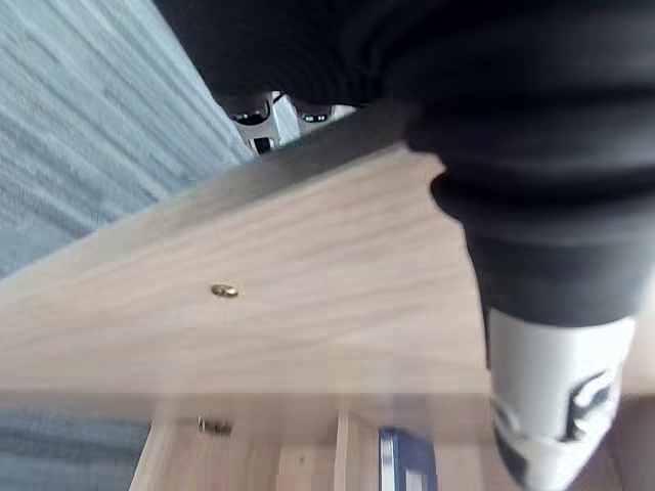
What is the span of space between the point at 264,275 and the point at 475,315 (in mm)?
81

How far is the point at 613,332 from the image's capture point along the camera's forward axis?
0.200 feet

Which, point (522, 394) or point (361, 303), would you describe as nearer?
point (522, 394)

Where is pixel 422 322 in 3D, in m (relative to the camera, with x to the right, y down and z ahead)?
(0.036, 0.024, 0.132)

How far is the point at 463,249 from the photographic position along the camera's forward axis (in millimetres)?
94

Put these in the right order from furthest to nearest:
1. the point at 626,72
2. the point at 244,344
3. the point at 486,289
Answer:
the point at 244,344 > the point at 486,289 > the point at 626,72

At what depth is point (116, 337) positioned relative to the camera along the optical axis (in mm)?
155

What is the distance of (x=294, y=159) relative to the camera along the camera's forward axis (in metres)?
0.09

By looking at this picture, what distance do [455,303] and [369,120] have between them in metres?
0.07

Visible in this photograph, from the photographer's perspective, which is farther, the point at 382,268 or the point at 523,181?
the point at 382,268

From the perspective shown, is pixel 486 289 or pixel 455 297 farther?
pixel 455 297

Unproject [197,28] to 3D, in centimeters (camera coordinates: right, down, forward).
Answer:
(-2.9, -5.0, 6.8)

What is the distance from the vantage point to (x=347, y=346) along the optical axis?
0.15 metres

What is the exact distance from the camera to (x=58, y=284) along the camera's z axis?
122 mm

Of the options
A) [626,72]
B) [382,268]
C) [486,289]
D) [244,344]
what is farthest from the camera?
[244,344]

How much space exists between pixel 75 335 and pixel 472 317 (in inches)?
7.27

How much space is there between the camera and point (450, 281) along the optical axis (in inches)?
4.21

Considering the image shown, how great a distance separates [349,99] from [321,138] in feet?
0.04

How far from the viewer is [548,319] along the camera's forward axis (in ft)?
0.20

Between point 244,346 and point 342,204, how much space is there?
10.3 centimetres

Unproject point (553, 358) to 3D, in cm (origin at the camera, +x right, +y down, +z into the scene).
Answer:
(4.4, 1.9, 6.5)

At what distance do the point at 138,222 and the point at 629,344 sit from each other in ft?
0.70

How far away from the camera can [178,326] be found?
144 millimetres
